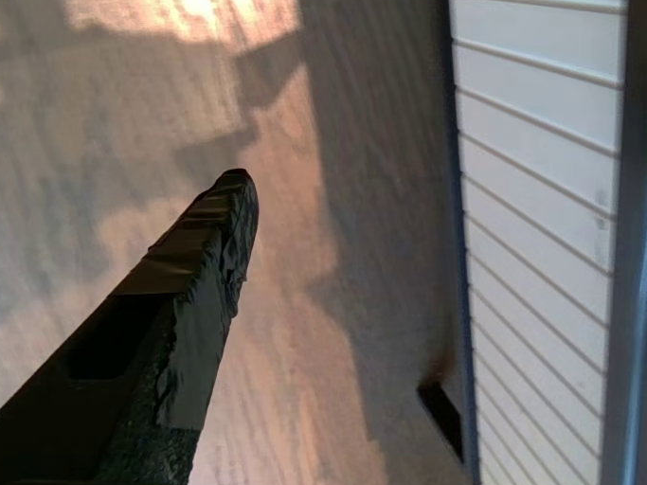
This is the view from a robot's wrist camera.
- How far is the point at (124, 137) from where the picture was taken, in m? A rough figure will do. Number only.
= 0.36
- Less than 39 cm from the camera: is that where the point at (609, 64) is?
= yes
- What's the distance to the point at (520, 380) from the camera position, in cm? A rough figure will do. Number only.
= 27
